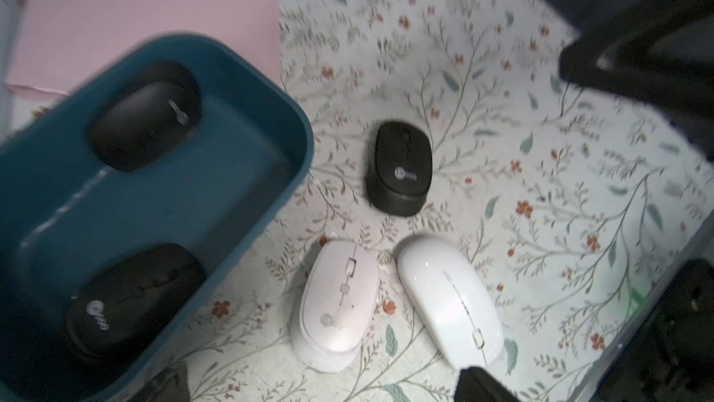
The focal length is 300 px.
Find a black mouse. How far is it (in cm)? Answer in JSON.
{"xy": [148, 118], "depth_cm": 23.8}
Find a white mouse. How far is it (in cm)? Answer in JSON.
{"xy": [442, 283], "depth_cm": 24.1}
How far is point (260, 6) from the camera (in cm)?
34.0
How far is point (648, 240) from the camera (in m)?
0.314
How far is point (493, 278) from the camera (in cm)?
28.0
